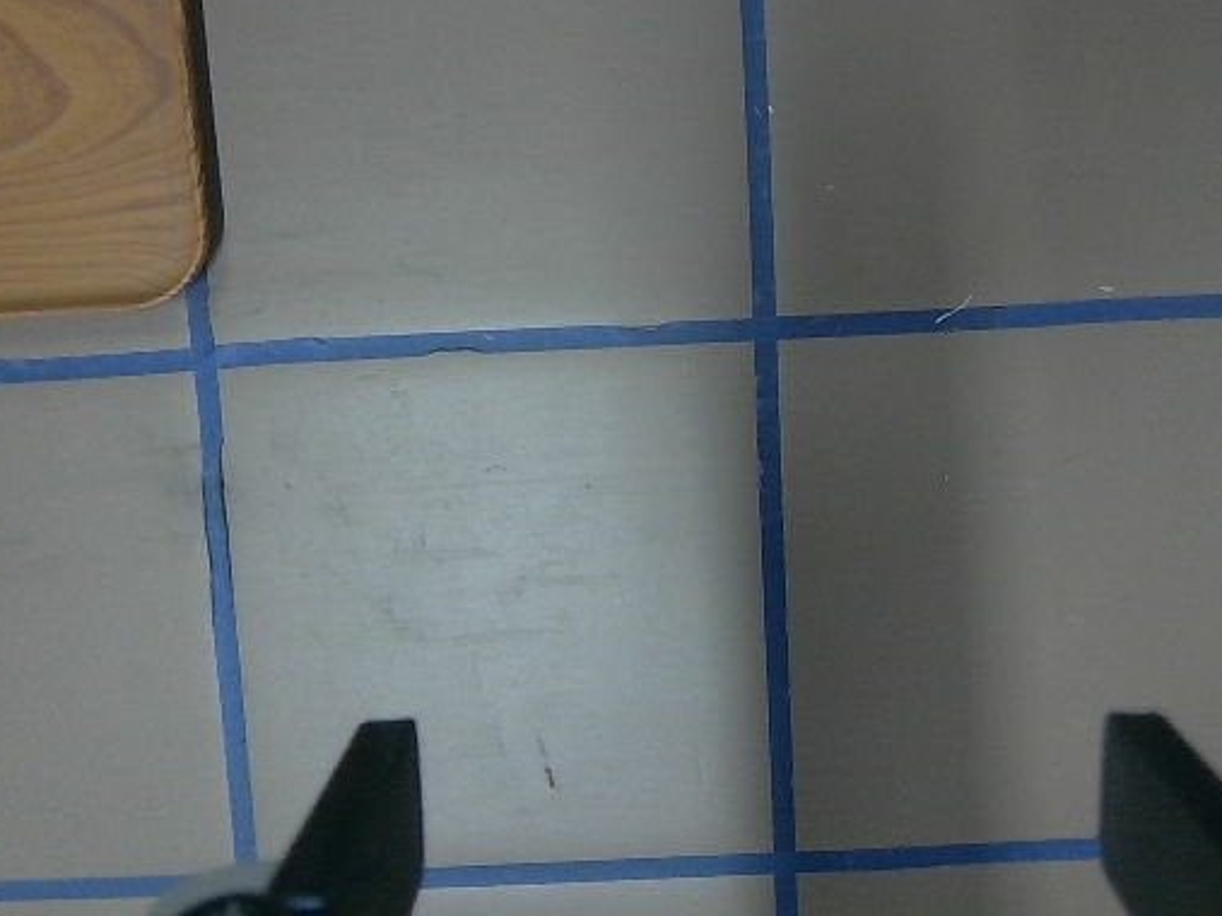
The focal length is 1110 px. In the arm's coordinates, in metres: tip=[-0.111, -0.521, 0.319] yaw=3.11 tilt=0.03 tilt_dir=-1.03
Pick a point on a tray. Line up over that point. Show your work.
Tray: at (47, 167)
Where the gripper would land: (710, 415)
Error right in the image ≈ -0.282 m
Error up in the image ≈ 0.110 m
Image right, in the arm's axes = (cos(yaw), sin(yaw)) = (cos(3.11), sin(3.11)) = (-1.000, 0.032)
Image up, in the arm's axes = (-sin(yaw), cos(yaw)) = (-0.032, -1.000)
Move = error right * image right + error up * image up = -0.282 * (-1.000, 0.032) + 0.110 * (-0.032, -1.000) = (0.278, -0.119) m
Target = tip + move = (-0.111, -0.521) + (0.278, -0.119) = (0.167, -0.640) m
Distance to move = sqrt(0.278^2 + (-0.119)^2) = 0.302 m
Lined up to begin with (within 0.02 m)? 0.302 >= 0.02, so no
